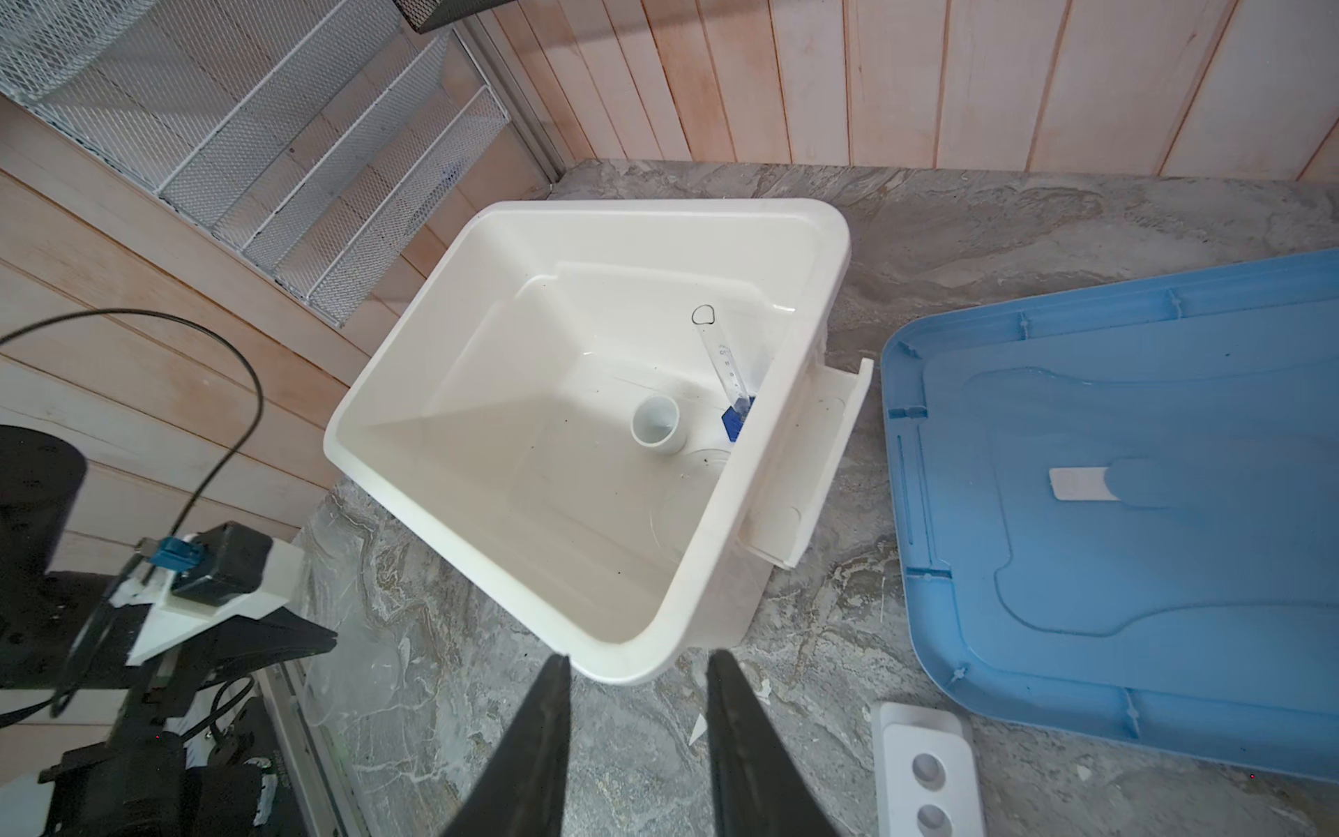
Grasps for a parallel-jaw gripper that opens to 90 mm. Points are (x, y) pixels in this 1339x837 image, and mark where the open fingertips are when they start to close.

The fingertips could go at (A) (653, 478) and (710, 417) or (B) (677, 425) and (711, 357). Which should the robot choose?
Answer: A

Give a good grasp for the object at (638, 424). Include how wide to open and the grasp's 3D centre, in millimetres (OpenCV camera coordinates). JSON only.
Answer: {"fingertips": [[640, 461], [696, 409]], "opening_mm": 65, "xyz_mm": [27, 21, 411]}

